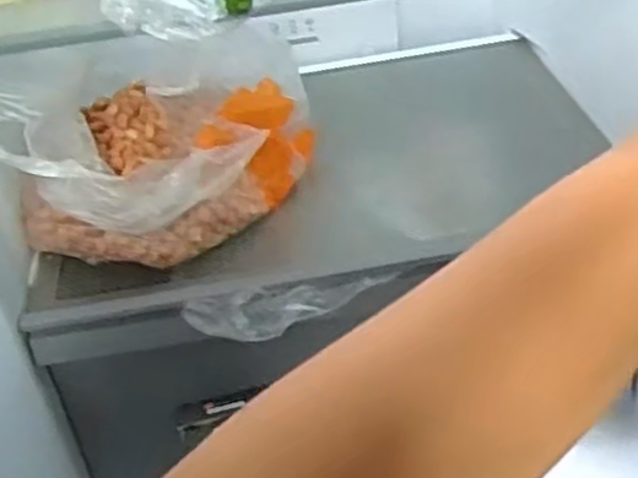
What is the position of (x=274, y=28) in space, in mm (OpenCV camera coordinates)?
(-47, -221, 900)

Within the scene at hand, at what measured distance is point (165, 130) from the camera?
0.767m

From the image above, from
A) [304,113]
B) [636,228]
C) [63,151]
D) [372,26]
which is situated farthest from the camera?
[372,26]

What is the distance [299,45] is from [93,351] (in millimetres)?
414

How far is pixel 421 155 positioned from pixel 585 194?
640mm

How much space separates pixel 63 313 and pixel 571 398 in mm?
503

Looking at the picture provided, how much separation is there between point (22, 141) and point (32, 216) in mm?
79

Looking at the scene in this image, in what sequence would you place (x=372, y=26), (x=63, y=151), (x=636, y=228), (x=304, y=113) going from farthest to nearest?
(x=372, y=26)
(x=304, y=113)
(x=63, y=151)
(x=636, y=228)

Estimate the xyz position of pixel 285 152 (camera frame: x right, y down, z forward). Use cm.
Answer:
(-2.7, -7.1, 69.3)

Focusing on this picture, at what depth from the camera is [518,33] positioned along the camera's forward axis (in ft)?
3.011

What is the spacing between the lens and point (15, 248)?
66.4 centimetres

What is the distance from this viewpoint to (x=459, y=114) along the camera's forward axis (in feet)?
2.863

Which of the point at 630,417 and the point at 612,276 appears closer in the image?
the point at 612,276

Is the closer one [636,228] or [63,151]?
[636,228]

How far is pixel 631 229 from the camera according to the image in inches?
8.18

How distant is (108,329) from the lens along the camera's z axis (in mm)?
670

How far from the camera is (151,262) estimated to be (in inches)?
25.16

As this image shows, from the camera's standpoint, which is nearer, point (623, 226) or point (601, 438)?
point (623, 226)

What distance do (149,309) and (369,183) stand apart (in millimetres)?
251

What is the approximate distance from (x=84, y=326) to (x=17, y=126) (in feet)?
0.529

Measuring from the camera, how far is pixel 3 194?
66.0cm

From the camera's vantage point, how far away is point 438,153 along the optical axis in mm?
860

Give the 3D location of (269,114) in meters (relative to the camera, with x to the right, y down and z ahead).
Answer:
(-0.039, -0.099, 0.675)
